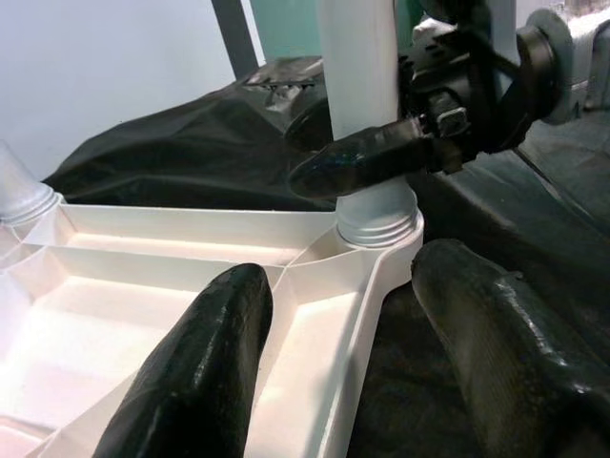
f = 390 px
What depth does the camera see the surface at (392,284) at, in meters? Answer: 0.228
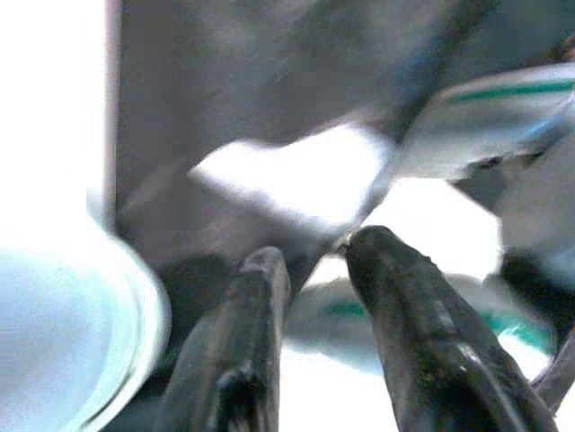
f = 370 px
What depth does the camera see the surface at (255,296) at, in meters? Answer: 0.070
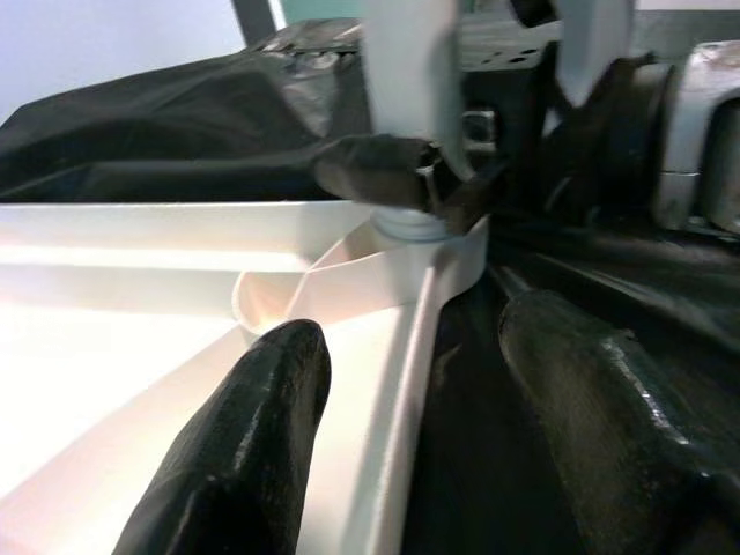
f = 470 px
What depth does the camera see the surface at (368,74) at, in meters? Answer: 0.164
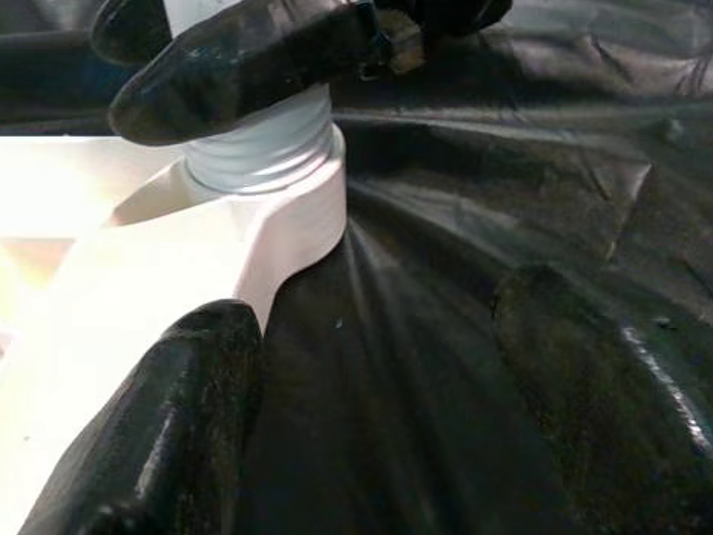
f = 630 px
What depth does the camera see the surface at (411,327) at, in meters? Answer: 0.195
